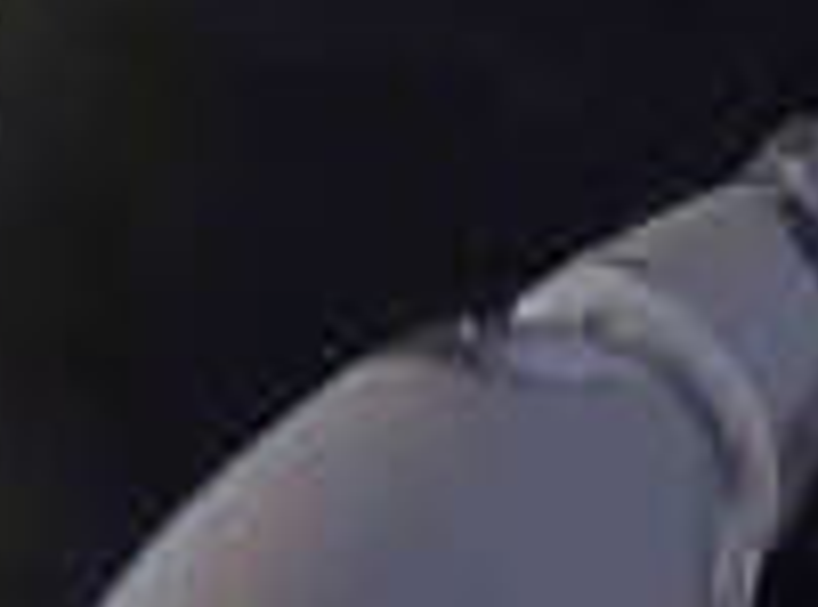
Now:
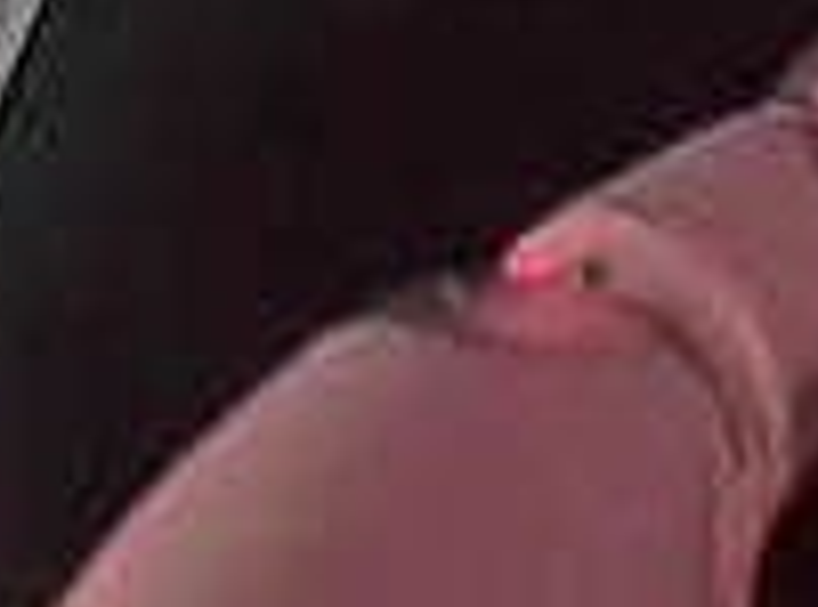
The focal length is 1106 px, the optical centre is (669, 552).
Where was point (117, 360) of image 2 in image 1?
[115, 190]
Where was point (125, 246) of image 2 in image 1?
[124, 77]
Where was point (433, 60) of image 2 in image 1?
out of view
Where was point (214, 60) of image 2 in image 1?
out of view
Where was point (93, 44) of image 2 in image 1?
out of view
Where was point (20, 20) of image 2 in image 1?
out of view
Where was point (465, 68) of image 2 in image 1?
out of view
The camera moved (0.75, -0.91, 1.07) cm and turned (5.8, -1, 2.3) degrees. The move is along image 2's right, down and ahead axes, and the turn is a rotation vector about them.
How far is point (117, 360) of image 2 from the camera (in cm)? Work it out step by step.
In image 1: (115, 190)
Lens distortion: too large to triangulate
Depth ≈ 94.4 cm
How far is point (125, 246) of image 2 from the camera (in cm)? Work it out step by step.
In image 1: (124, 77)
Lens distortion: too large to triangulate
Depth ≈ 100.0 cm
